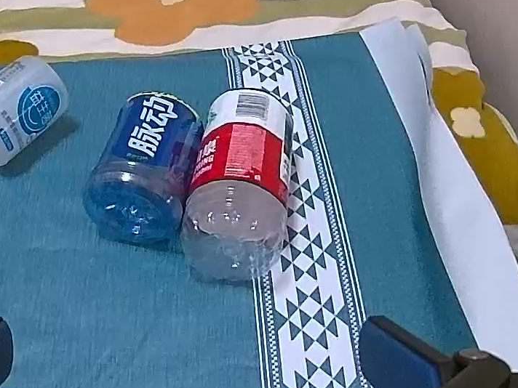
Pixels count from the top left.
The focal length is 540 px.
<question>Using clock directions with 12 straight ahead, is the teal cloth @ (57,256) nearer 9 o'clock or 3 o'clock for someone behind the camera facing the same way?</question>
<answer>9 o'clock</answer>
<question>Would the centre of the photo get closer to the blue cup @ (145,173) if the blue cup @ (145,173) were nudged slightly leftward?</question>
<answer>No</answer>
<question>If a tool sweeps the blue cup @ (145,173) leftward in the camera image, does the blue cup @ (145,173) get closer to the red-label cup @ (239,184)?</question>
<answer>No</answer>
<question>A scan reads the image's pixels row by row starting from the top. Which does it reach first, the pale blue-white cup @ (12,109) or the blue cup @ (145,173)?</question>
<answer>The pale blue-white cup</answer>
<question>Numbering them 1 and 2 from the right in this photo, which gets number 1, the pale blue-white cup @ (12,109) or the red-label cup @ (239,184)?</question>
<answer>The red-label cup</answer>
